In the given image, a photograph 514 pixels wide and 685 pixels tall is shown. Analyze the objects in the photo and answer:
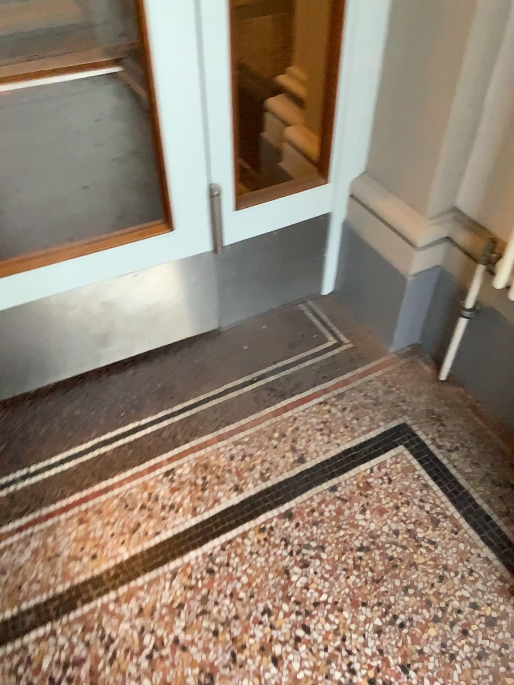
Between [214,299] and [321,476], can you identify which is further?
[214,299]

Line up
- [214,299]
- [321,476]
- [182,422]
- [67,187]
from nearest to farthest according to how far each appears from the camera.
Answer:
[321,476] → [182,422] → [214,299] → [67,187]

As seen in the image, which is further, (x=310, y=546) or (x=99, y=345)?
(x=99, y=345)

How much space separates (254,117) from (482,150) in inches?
40.8

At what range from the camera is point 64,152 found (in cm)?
260

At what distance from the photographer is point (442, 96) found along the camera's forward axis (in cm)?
126

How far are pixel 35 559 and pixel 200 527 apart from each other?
38 centimetres

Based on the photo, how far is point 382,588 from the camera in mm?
1236

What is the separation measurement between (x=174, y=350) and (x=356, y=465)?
644 mm

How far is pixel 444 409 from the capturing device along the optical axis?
1.57 m

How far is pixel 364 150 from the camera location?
5.12ft

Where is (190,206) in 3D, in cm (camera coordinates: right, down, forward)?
(-17, -33, 144)

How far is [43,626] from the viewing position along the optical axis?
3.89ft

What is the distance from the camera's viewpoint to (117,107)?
2.97 m

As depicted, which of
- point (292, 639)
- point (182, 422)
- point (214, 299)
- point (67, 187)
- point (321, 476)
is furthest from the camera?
point (67, 187)

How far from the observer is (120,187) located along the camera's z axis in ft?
7.81

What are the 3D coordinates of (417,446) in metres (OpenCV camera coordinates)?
(0.42, 0.29, 1.49)

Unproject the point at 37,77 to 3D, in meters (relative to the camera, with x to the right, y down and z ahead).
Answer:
(-1.24, -1.47, 3.23)

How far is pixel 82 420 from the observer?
5.09ft

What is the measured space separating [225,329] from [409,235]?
628 millimetres

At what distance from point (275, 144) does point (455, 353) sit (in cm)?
96

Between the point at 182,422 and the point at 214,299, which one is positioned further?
the point at 214,299

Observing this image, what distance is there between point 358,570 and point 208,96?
3.64ft
